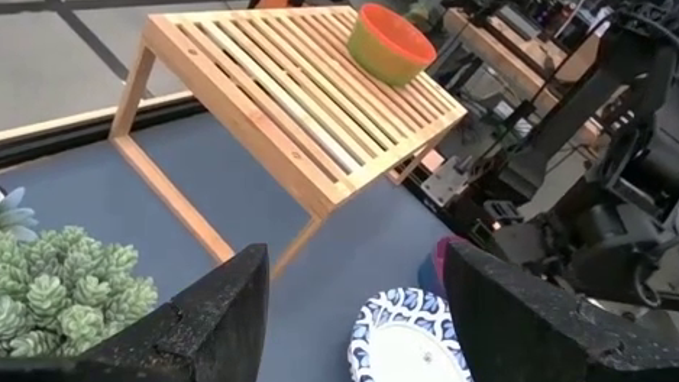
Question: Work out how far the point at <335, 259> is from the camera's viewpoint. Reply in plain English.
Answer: The point at <335, 259> sits 24.9 inches from the camera.

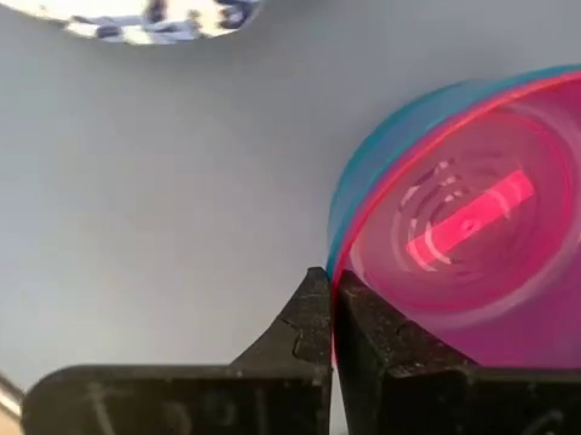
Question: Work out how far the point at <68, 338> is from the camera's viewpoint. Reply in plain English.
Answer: The point at <68, 338> sits 8.8 inches from the camera.

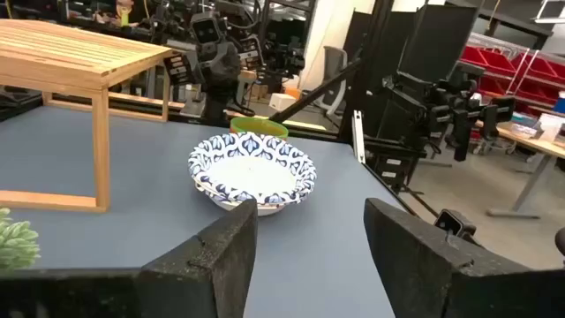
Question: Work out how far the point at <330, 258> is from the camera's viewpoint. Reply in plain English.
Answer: The point at <330, 258> sits 14.9 inches from the camera.

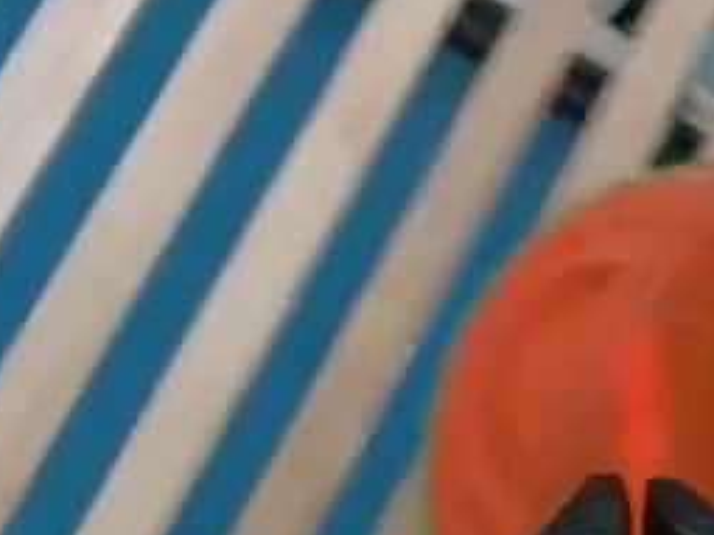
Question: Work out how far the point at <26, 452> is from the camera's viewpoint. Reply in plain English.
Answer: The point at <26, 452> sits 6.6 inches from the camera.

